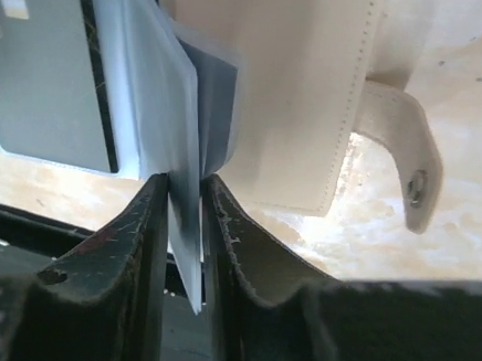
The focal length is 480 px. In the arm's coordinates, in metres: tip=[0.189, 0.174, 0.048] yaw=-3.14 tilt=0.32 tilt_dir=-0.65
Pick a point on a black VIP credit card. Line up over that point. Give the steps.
Black VIP credit card: at (23, 14)
Spot straight below the gripper: (185, 180)
Offset right in the picture ≈ -0.060 m
Offset up in the picture ≈ 0.038 m
Picture right, in the arm's axes = (cos(yaw), sin(yaw)) = (cos(-3.14), sin(-3.14)) = (-1.000, -0.002)
Picture up, in the arm's axes = (-sin(yaw), cos(yaw)) = (0.002, -1.000)
Move = offset right × picture right + offset up × picture up = -0.060 × (-1.000, -0.002) + 0.038 × (0.002, -1.000) = (0.060, -0.038) m
New position = tip + move = (0.189, 0.174) + (0.060, -0.038) = (0.249, 0.136) m
Distance to move = √(0.060² + (-0.038)²) = 0.071 m
Lined up to begin with (within 0.02 m)? 0.071 ≥ 0.02, so no
